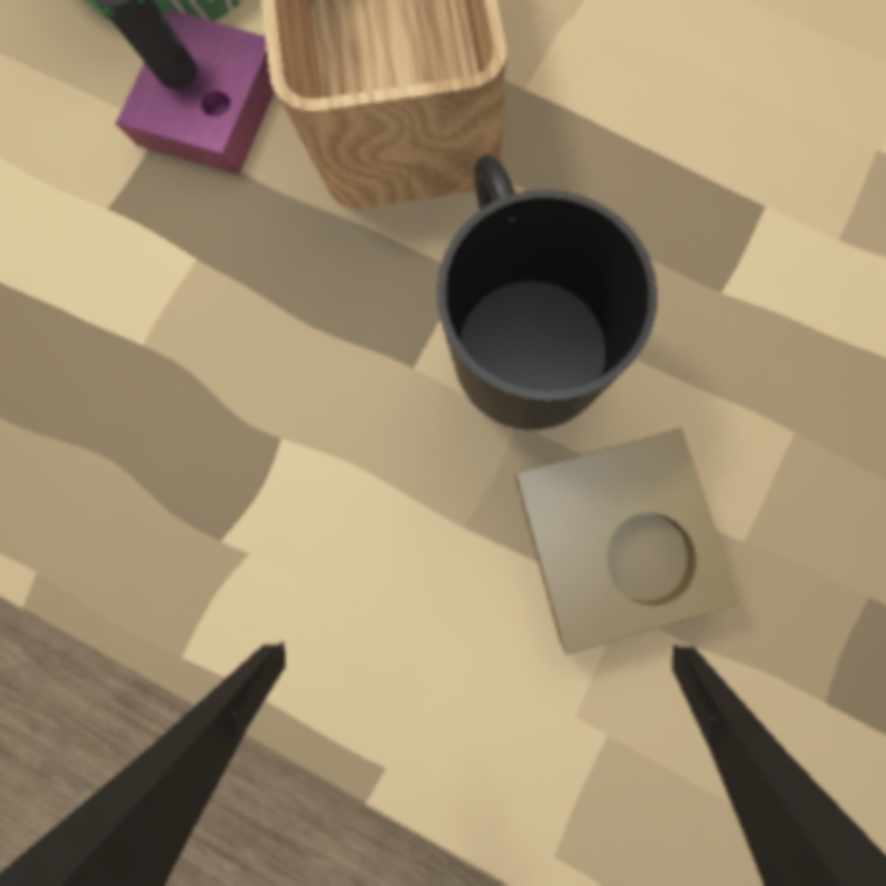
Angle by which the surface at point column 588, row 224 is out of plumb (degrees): 0
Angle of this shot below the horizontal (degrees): 82
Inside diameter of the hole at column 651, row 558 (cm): 3.9
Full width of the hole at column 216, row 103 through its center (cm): 1.5
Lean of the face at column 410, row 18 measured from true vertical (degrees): 90
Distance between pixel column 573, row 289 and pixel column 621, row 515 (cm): 11.2
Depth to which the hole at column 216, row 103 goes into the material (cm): 0.9
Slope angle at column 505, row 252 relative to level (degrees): 90
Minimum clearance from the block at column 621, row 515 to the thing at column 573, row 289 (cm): 1.7
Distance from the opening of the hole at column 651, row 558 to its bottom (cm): 1.2
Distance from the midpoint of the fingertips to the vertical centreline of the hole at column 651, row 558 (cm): 7.4
